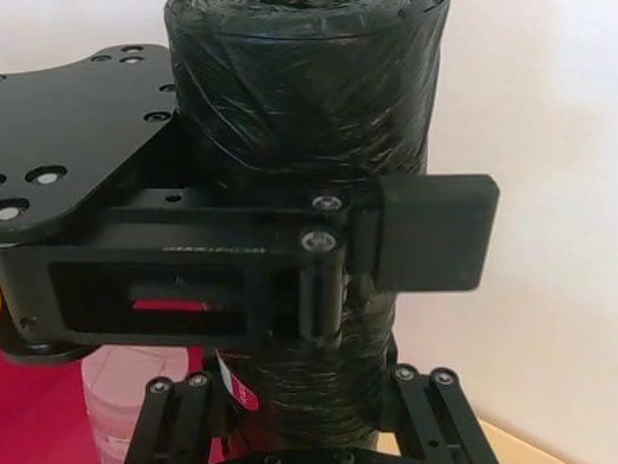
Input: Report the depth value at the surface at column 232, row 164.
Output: 10 cm
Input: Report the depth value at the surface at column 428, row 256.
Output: 9 cm
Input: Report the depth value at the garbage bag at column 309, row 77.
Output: 9 cm
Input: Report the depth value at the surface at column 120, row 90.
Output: 11 cm
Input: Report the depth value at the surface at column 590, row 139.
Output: 20 cm
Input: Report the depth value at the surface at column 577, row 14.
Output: 18 cm
